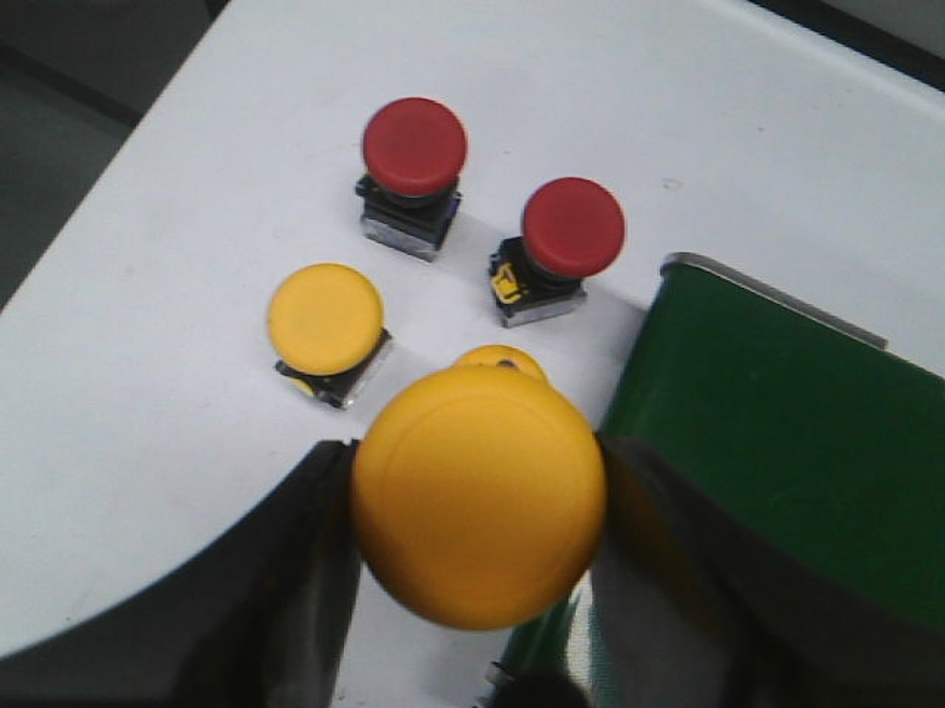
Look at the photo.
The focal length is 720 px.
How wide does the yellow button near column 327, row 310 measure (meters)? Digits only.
0.04
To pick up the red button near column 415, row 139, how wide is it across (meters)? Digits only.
0.04
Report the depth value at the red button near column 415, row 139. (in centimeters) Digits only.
26
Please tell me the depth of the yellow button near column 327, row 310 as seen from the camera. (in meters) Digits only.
0.24
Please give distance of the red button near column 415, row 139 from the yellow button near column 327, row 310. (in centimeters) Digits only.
7
